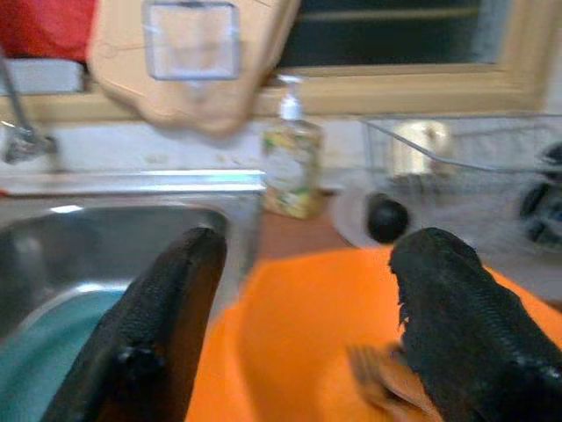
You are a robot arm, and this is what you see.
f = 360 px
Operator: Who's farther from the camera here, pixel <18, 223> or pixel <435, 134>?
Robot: Pixel <18, 223>.
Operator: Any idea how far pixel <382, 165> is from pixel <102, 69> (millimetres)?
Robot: 475 millimetres.
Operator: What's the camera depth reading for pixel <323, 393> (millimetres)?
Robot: 219 millimetres.
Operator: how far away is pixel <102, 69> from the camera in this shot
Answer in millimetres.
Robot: 557 millimetres.
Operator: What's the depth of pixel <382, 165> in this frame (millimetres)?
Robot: 579 millimetres.
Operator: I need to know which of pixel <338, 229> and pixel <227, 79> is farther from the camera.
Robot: Pixel <227, 79>.
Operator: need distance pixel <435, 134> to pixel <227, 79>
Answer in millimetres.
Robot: 301 millimetres.
